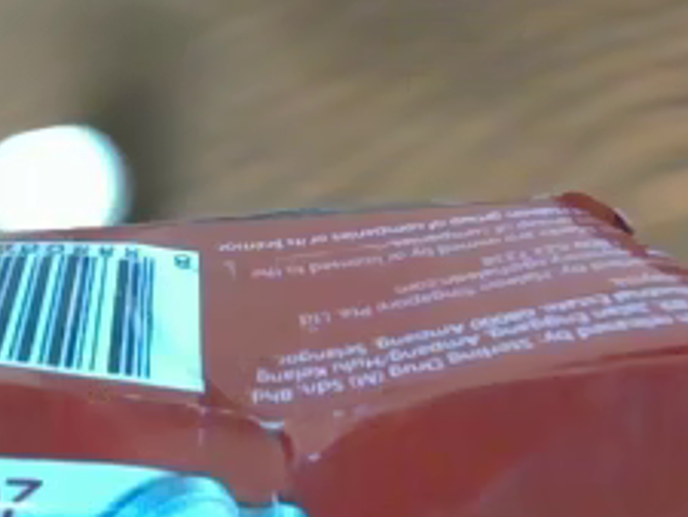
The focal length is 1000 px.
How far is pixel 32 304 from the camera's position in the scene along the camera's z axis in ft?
0.210

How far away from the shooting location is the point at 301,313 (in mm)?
67

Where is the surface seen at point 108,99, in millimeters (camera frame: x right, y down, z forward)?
(-91, -61, 377)

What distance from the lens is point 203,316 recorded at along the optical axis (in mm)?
65

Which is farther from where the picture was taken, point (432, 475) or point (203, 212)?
point (203, 212)

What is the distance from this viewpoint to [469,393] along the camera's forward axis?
0.192 ft

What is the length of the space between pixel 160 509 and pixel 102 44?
1.148 feet

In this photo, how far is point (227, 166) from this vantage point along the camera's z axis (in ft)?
1.237

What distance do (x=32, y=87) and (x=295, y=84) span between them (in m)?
0.102

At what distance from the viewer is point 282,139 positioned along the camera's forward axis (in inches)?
14.98

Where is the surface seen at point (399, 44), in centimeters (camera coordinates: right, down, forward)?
(1.9, -8.1, 39.0)

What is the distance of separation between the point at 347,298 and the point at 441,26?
0.337 meters

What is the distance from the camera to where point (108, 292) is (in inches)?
2.64

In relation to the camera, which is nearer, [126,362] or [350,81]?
[126,362]

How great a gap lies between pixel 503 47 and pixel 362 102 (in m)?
0.057

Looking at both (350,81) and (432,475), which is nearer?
(432,475)

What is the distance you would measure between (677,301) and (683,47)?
35.4cm

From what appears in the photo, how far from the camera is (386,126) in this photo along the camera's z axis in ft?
1.261

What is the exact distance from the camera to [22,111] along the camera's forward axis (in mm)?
374

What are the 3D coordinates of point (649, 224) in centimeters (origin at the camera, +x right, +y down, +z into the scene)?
(10.9, -1.2, 38.6)

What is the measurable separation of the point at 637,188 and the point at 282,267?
13.15 inches
